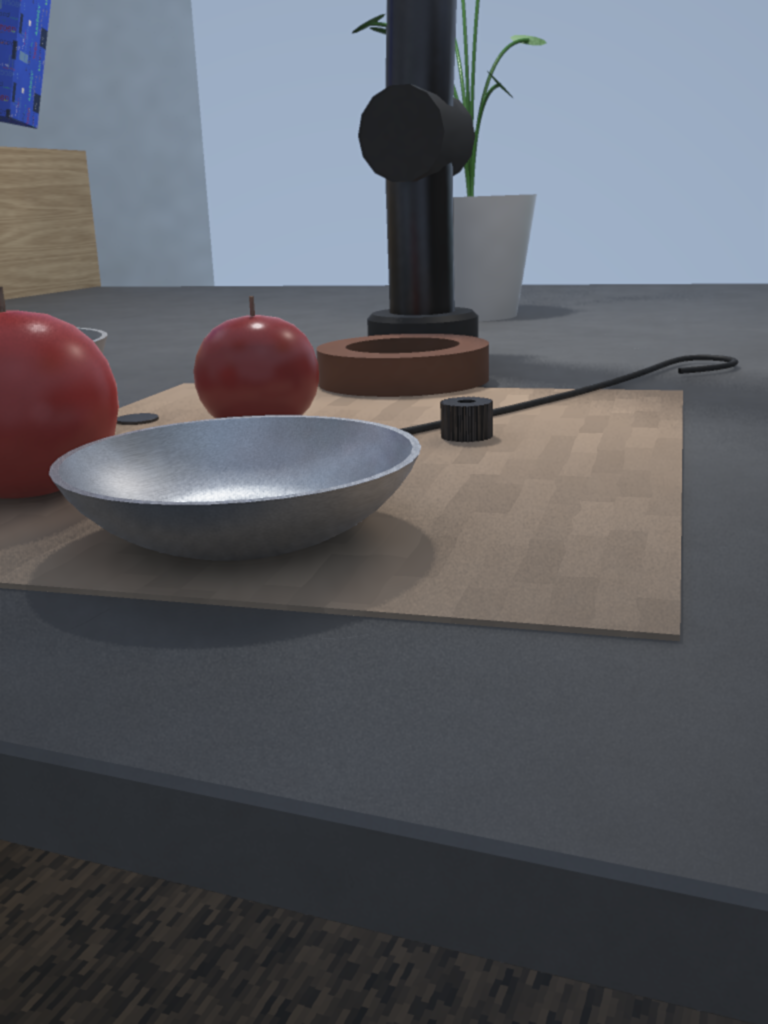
Between the bowl at 237,474 and the gear at 466,419, which is nearer the lens? The bowl.
Give the range difference of the surface at 155,58 relative to the surface at 264,514. Say it as you would aloud. Four thousand four hundred eighty millimetres.
Could you estimate how far the coin at 137,419 is from the camera? Say it as you would aloud. Five hundred seventy-six millimetres.
Find the depth of the surface at 431,344. Say it as you would aloud. Seven hundred four millimetres.
distance from camera to the surface at 225,411? Say it as you would aloud. Five hundred seventeen millimetres.
Distance of the surface at 241,438 from the lens? Say it as you would aloud. Four hundred twenty-three millimetres.
Would the surface at 360,435 be more than 200 millimetres from the camera in this shot? Yes.
